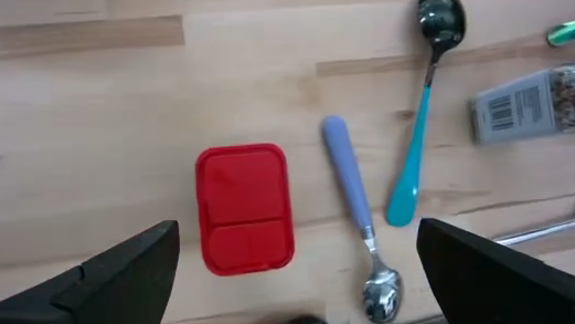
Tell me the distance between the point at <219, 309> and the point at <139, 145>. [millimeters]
Roughly 132 mm in a straight line.
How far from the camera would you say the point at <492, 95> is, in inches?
Roughly 10.9 in from the viewpoint.
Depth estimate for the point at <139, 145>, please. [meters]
About 0.251 m.
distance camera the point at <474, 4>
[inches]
The depth is 12.2 in.
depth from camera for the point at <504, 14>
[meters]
0.314 m or so.
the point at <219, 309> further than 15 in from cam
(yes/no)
No
